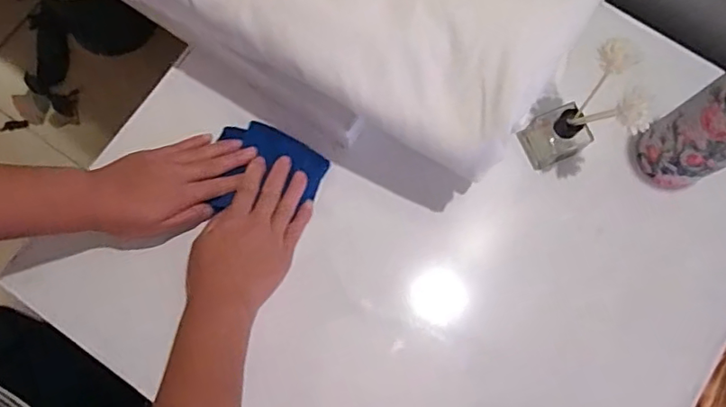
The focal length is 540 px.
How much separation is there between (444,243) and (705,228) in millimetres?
247

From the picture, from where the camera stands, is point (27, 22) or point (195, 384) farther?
point (27, 22)

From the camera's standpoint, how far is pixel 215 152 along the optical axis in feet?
1.709

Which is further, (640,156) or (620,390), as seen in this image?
(640,156)

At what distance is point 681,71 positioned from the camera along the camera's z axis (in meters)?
0.568

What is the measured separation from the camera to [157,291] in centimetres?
51.1

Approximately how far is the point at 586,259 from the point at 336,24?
32.7 cm

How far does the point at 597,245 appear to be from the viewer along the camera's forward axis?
53.8 cm

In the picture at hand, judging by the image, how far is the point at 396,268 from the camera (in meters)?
0.535

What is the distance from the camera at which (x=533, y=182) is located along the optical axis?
1.794 ft

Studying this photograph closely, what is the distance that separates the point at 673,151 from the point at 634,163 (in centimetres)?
5.3

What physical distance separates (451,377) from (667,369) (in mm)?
197

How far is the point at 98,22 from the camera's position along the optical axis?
1.270m

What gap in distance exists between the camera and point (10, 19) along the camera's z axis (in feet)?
4.155

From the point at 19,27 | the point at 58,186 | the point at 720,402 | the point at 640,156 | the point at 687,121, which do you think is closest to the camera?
the point at 58,186

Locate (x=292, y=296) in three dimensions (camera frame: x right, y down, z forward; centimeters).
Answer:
(-6.9, 9.0, 52.3)

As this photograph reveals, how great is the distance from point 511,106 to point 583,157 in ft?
0.543

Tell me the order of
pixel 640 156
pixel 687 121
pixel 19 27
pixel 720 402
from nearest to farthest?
pixel 687 121 → pixel 640 156 → pixel 720 402 → pixel 19 27

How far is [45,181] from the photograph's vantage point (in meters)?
0.409

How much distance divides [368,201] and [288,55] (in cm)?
17.1

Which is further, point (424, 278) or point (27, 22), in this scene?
point (27, 22)

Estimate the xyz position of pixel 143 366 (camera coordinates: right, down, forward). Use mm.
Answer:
(-202, 150, 492)

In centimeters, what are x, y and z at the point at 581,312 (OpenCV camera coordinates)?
(20.8, 10.4, 52.0)
